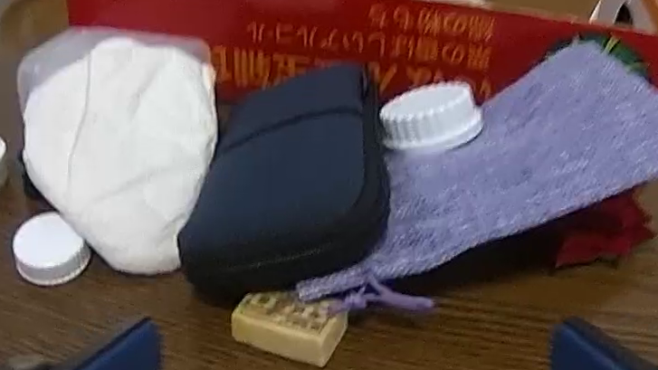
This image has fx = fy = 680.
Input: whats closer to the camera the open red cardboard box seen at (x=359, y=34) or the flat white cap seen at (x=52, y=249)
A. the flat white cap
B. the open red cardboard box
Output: A. the flat white cap
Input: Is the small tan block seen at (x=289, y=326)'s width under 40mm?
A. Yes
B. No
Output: A. Yes
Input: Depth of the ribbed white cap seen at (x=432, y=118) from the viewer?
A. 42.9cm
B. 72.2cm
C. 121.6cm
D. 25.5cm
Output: D. 25.5cm
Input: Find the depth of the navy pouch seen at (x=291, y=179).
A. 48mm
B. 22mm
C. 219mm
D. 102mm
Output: C. 219mm
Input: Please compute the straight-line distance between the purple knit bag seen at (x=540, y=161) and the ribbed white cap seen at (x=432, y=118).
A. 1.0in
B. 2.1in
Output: B. 2.1in
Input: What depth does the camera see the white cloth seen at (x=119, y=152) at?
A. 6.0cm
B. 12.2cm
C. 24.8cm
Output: C. 24.8cm
